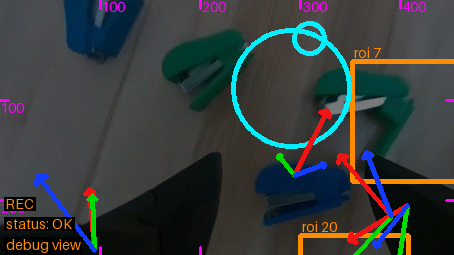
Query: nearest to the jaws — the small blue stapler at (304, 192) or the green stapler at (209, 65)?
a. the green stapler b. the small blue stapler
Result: b.
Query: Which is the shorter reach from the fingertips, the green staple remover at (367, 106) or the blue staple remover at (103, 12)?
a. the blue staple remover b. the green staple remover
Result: b.
